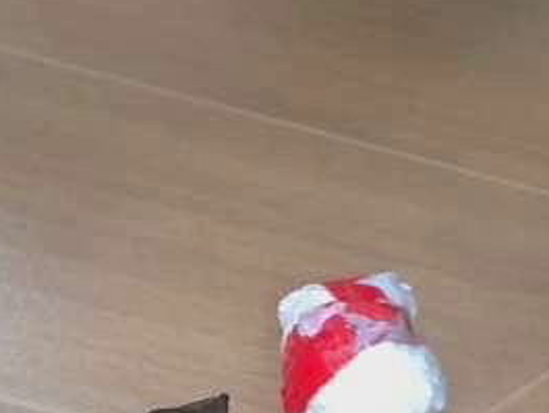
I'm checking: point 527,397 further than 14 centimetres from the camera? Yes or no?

Yes

